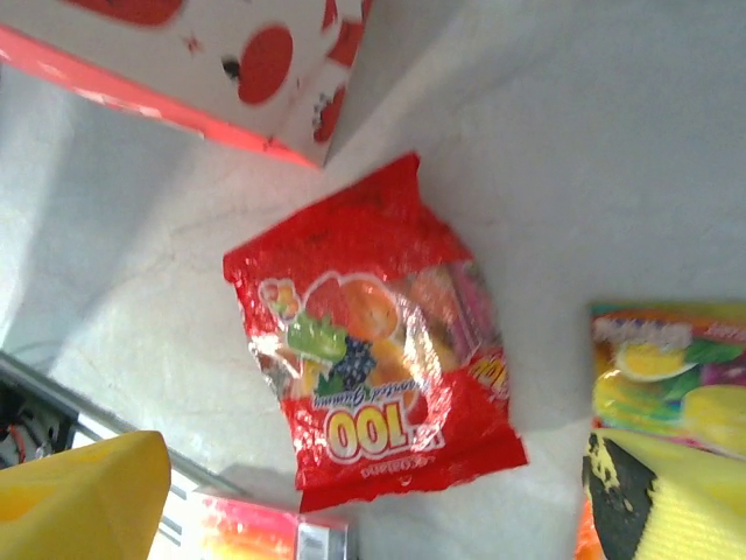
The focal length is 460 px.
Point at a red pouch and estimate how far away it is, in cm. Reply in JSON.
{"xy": [373, 338], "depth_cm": 23.7}
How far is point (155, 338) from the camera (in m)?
0.371
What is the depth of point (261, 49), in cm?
19.9
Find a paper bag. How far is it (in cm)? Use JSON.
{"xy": [176, 70], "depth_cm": 17.0}
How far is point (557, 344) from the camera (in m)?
0.253
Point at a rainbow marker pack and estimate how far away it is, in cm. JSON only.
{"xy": [251, 526], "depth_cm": 31.5}
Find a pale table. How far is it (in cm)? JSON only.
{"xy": [583, 140], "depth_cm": 24.6}
